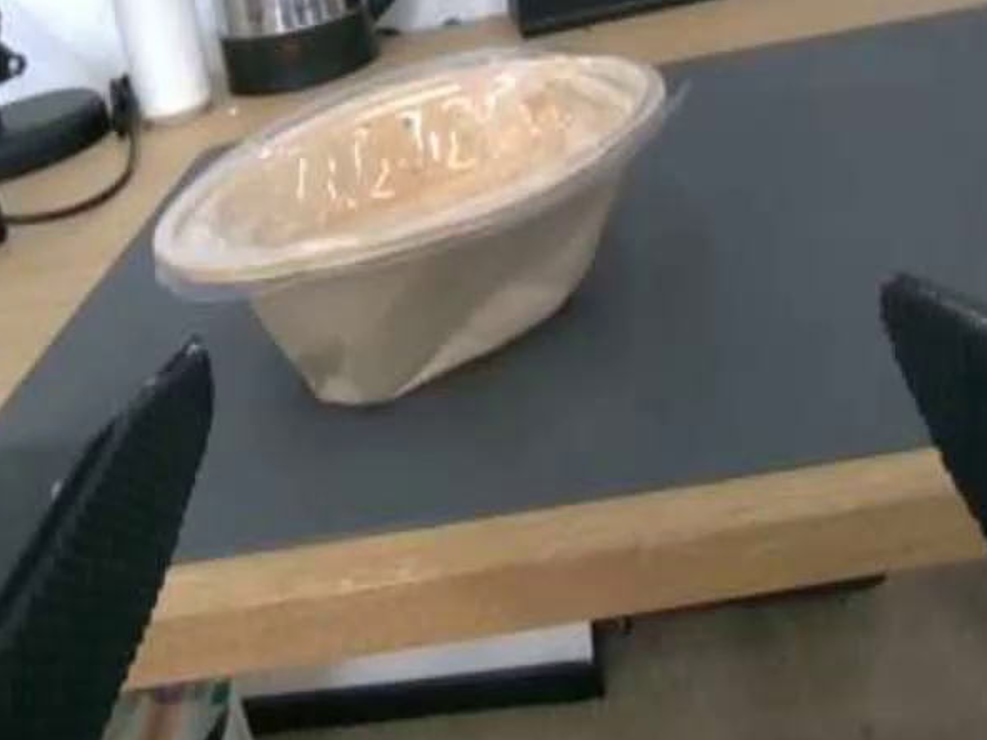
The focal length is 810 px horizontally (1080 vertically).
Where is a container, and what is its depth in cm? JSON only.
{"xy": [422, 279], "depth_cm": 27.7}
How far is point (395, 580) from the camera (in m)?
0.244
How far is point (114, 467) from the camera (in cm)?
9.6
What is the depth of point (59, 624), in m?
0.086
